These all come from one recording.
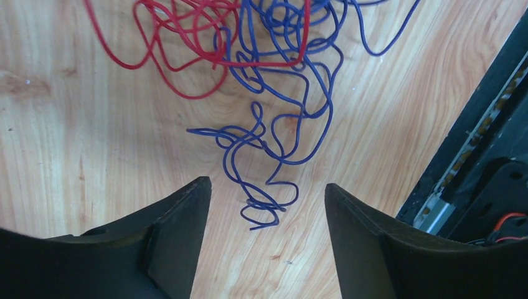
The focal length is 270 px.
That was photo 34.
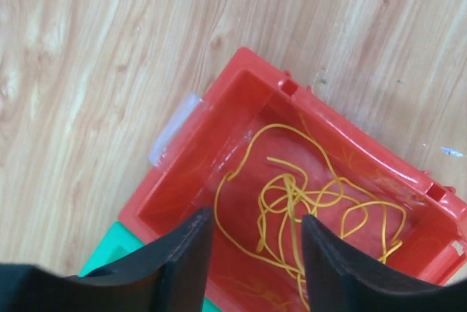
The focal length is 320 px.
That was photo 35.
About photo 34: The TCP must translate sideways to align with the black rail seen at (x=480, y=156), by 16.8 centimeters right.
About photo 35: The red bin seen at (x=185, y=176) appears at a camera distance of 19.2 centimeters.
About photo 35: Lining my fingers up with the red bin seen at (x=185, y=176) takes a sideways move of 4.5 centimeters left.
